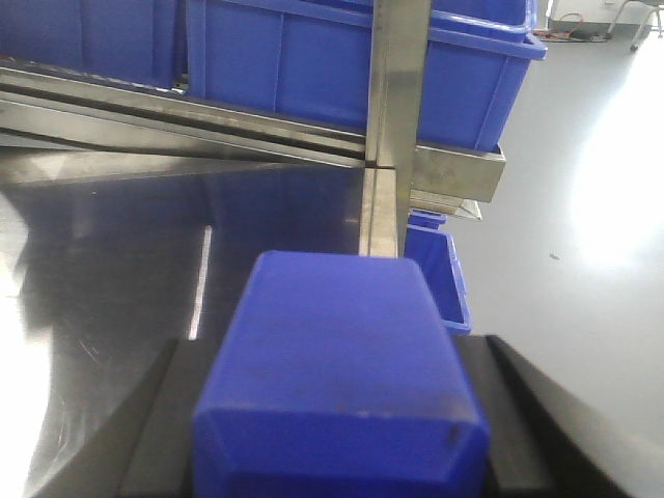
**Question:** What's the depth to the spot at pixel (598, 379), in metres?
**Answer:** 1.331 metres

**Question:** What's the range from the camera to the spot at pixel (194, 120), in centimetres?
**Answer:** 71.2 centimetres

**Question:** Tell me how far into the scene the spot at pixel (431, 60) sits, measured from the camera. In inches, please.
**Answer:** 26.3 inches

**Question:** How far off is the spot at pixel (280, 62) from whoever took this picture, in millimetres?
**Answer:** 691 millimetres

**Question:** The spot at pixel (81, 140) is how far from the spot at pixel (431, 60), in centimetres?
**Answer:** 46.9 centimetres

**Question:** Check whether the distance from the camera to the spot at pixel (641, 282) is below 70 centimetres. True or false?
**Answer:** False

